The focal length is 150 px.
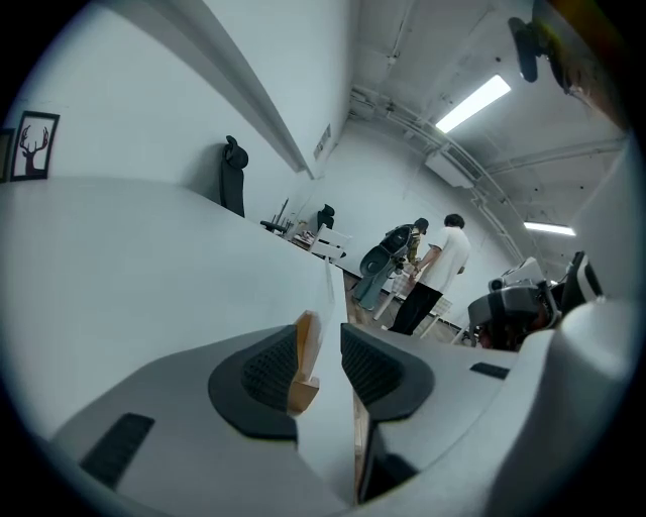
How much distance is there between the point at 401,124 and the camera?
1843 millimetres

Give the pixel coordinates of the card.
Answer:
[329,292]

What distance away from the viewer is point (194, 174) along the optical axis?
65.7 centimetres

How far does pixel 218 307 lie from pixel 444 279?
5.228 ft

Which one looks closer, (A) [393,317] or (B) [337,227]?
(A) [393,317]

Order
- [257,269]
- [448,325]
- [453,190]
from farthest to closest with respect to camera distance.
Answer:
[448,325] > [453,190] > [257,269]

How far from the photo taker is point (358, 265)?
2.99 metres

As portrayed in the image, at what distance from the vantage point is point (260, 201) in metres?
1.53

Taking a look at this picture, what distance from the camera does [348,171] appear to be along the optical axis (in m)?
2.58

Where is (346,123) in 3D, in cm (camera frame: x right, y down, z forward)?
(46.8, -247.9, 232.6)

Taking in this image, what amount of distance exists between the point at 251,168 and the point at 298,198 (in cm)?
144.8

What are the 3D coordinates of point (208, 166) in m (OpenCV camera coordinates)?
(-0.684, -0.540, 0.718)

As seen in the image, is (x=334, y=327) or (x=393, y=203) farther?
(x=393, y=203)

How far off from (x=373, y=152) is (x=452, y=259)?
2.34m

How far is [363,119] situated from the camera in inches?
86.16

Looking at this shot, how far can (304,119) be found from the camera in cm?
113.2

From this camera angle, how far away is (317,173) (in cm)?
246.1

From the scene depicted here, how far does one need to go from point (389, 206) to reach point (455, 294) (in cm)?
279.2
